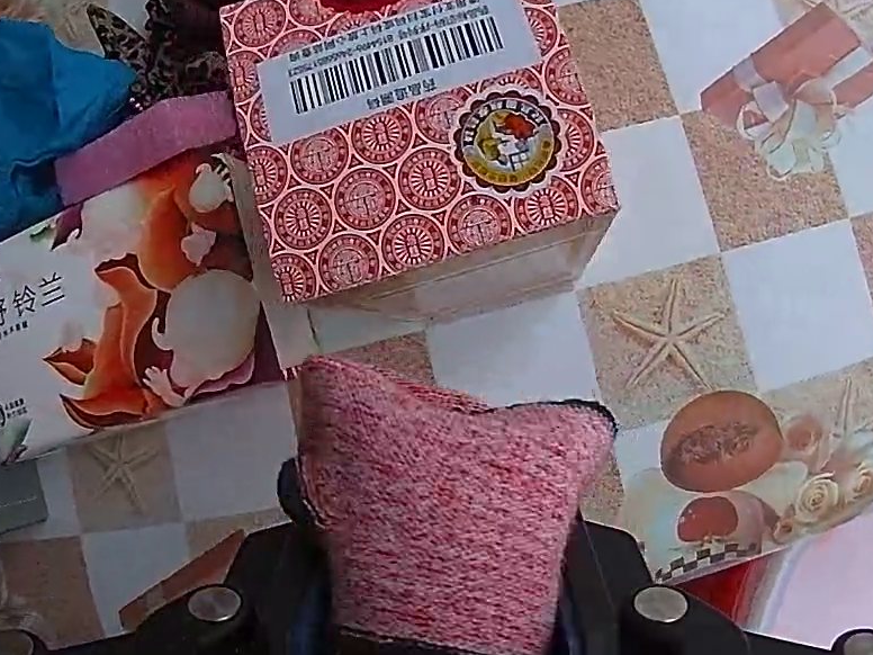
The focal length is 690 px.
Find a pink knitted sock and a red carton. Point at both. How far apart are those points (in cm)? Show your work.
Pink knitted sock: pixel (442, 502), depth ≈ 8.4 cm
Red carton: pixel (417, 126), depth ≈ 14.6 cm
Difference in the image plane ≈ 6.2 cm
Depth difference = 14.6 - 8.4 = 6.2 cm
Straight-line distance = √(difference in the image plane² + depth difference²) = √(6.2² + 6.2²) = 8.8 cm
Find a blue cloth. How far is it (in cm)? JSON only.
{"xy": [24, 101], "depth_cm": 25.8}
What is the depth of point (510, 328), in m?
0.289
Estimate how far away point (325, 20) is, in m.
0.151
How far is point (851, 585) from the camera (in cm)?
44.5
